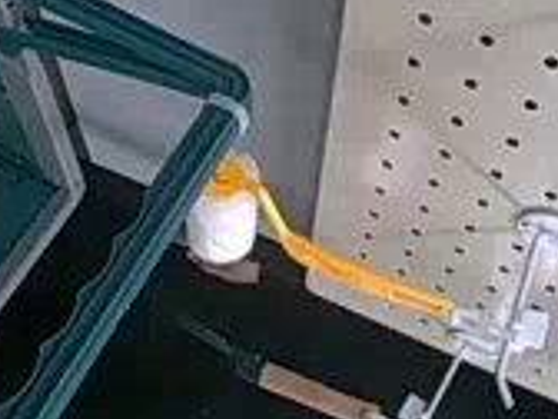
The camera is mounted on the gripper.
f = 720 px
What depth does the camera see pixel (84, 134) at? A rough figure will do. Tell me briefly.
I'd say 69cm.

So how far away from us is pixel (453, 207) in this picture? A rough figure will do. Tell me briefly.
I'd estimate 43cm.

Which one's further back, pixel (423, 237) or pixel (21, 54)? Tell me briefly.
My answer is pixel (423, 237).

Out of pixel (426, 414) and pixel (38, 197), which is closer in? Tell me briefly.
Pixel (38, 197), it seems.

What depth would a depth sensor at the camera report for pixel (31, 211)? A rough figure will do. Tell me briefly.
It's about 39cm away.

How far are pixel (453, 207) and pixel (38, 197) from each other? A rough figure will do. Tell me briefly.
24cm

